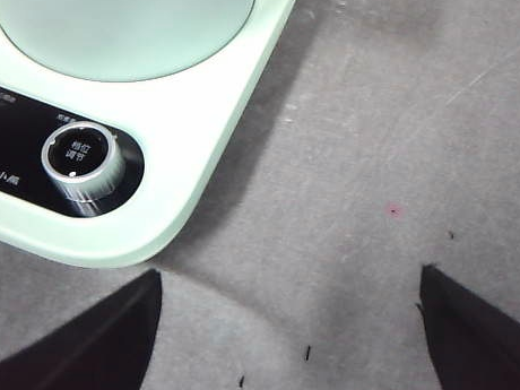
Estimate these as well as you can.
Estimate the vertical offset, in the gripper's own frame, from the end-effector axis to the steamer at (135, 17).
4.9cm up.
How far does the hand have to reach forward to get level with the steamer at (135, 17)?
~14.2cm.
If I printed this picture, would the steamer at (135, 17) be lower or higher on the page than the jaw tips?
Higher.
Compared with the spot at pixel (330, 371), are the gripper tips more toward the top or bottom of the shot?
Top.
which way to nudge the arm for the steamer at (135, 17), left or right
Left.
